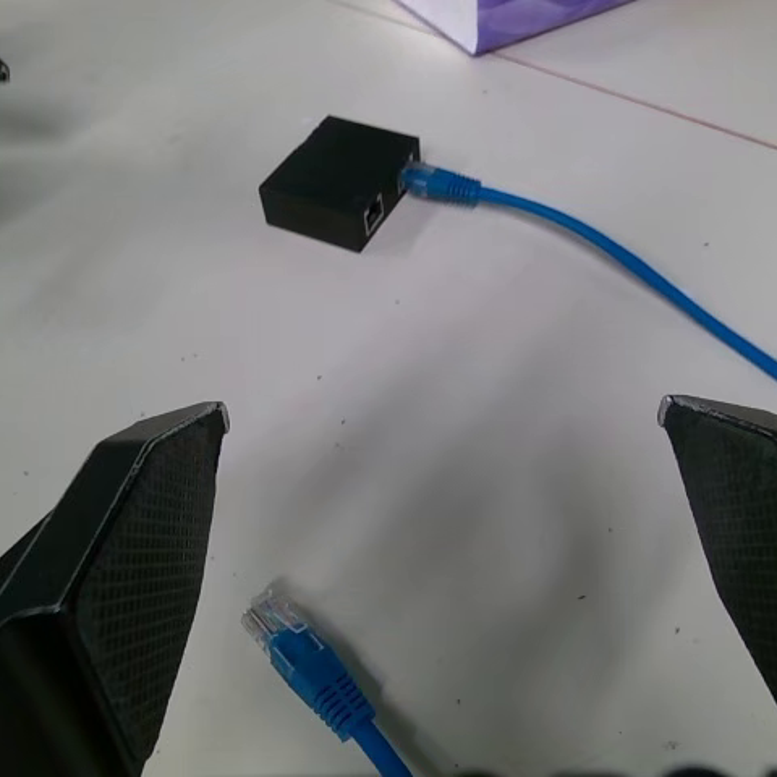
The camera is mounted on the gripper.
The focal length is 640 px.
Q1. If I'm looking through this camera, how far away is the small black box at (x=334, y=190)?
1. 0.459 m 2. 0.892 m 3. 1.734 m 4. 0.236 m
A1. 4

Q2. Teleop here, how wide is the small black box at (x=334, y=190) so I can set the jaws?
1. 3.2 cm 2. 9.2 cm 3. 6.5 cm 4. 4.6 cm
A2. 4

